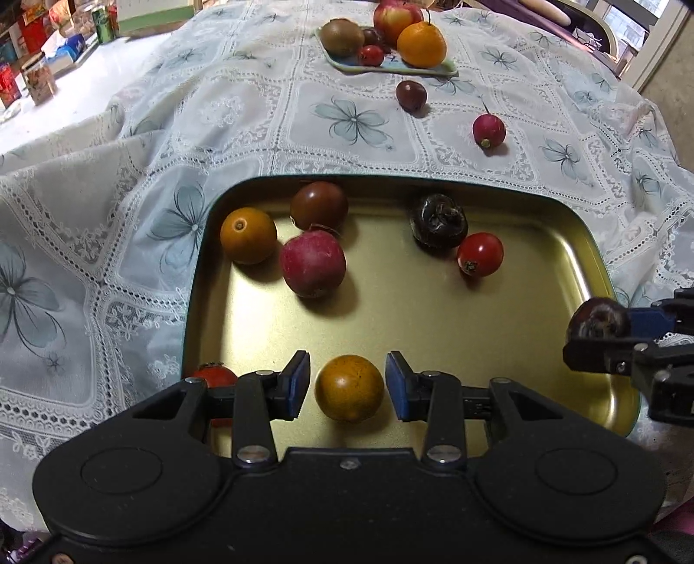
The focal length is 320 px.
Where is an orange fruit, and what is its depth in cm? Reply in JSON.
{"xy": [349, 387], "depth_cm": 13.7}
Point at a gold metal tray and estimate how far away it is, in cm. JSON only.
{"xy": [434, 321], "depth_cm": 21.6}
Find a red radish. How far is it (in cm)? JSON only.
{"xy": [489, 130], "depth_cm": 28.2}
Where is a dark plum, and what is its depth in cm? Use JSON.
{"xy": [411, 96], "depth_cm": 30.3}
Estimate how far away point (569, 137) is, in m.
0.343
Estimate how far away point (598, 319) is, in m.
0.139
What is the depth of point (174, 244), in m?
0.227
